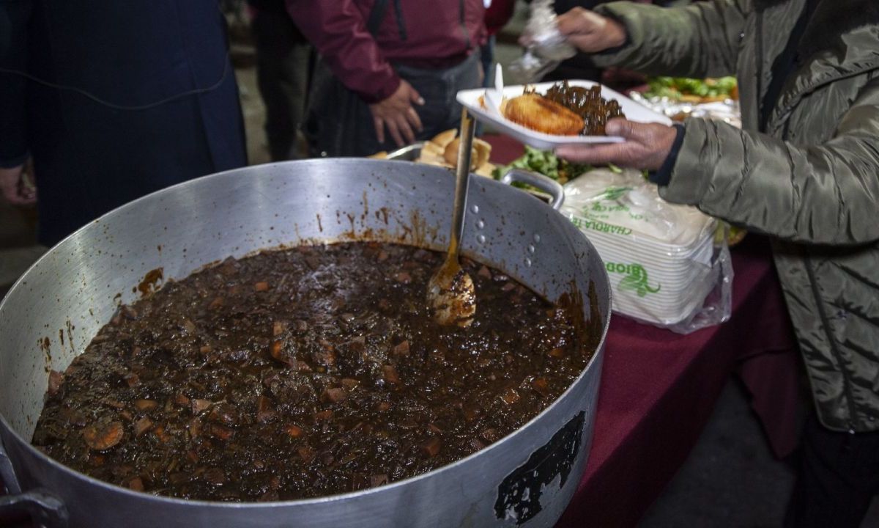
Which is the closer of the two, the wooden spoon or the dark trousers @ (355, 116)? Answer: the wooden spoon
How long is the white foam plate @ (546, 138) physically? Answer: 9 inches
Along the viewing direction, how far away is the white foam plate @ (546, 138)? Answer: 41 inches
